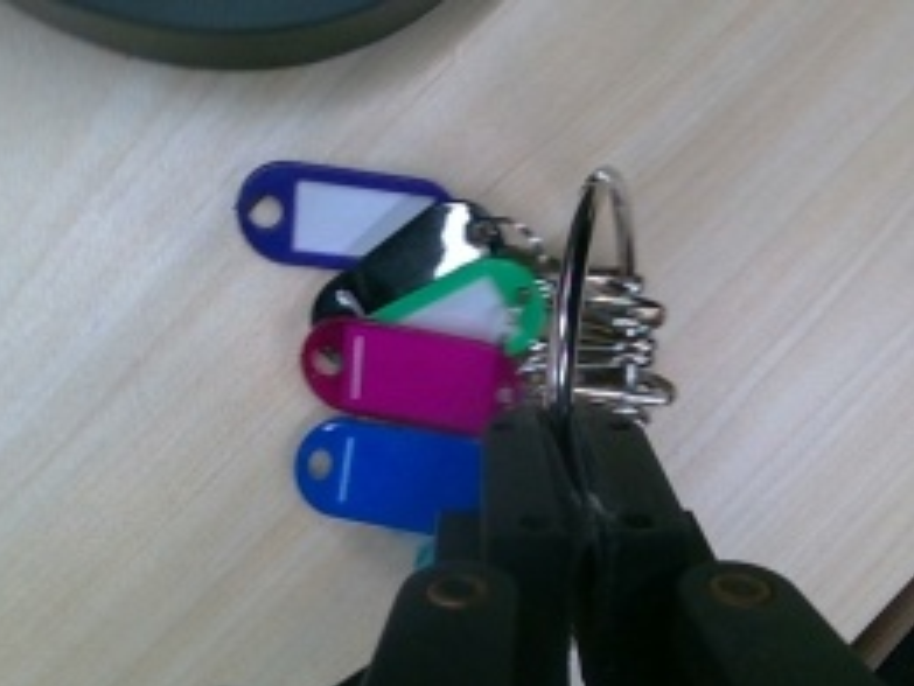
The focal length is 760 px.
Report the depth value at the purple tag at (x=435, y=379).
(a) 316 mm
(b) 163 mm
b
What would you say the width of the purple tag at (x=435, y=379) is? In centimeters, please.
2.1 cm
